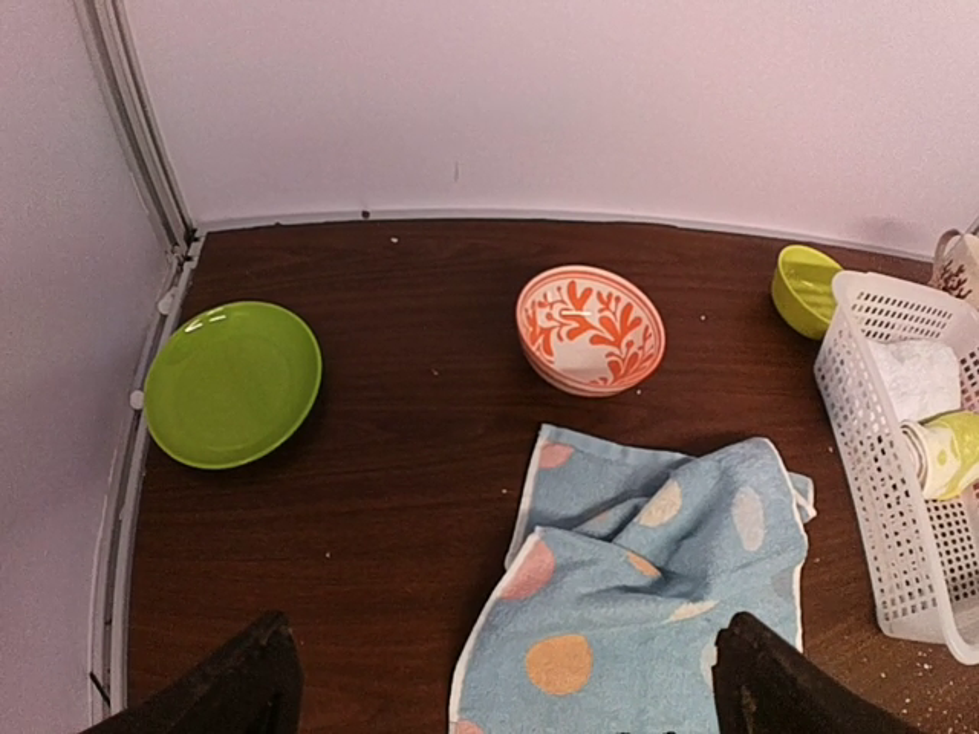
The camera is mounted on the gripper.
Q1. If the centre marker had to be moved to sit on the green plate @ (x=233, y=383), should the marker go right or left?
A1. left

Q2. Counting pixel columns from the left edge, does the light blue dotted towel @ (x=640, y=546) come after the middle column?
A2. yes

